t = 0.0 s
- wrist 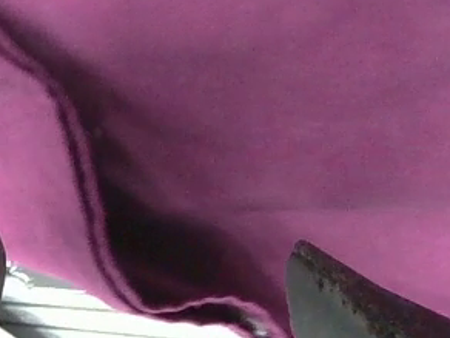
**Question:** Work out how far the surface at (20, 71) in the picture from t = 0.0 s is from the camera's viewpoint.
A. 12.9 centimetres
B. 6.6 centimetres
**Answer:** A. 12.9 centimetres

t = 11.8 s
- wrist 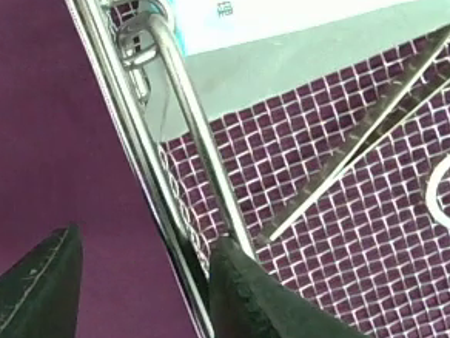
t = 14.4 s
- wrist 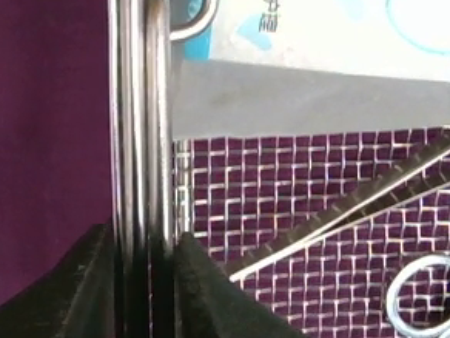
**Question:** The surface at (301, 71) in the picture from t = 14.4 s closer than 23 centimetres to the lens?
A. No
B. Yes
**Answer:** B. Yes

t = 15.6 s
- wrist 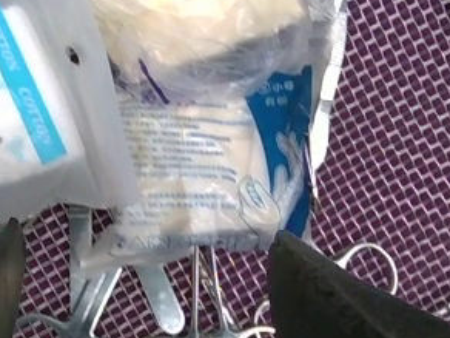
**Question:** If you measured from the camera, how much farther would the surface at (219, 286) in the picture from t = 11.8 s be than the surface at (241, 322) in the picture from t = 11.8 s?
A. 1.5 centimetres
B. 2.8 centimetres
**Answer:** B. 2.8 centimetres

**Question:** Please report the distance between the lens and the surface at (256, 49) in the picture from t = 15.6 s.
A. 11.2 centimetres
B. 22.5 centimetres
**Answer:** B. 22.5 centimetres

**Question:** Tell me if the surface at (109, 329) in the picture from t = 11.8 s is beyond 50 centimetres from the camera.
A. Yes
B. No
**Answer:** B. No

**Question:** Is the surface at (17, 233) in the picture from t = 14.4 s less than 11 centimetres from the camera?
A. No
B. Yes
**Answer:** A. No

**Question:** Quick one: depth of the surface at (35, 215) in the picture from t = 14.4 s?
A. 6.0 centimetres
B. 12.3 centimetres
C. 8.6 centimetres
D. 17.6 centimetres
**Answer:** D. 17.6 centimetres

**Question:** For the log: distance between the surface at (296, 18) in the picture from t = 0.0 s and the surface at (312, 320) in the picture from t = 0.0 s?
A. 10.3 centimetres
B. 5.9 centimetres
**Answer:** B. 5.9 centimetres

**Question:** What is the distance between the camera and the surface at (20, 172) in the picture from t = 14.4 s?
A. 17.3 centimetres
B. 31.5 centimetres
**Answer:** A. 17.3 centimetres

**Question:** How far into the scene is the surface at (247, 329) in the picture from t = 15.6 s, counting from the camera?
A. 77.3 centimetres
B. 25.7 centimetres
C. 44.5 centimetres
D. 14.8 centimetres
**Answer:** B. 25.7 centimetres

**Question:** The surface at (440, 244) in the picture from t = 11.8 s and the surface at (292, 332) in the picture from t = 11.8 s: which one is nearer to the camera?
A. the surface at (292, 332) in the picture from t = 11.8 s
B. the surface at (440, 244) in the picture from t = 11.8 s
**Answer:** A. the surface at (292, 332) in the picture from t = 11.8 s

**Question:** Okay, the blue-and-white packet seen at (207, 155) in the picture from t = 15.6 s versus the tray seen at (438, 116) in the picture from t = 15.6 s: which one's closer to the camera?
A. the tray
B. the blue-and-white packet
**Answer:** B. the blue-and-white packet

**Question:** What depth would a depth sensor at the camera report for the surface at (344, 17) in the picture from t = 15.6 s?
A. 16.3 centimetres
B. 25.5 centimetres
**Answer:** B. 25.5 centimetres

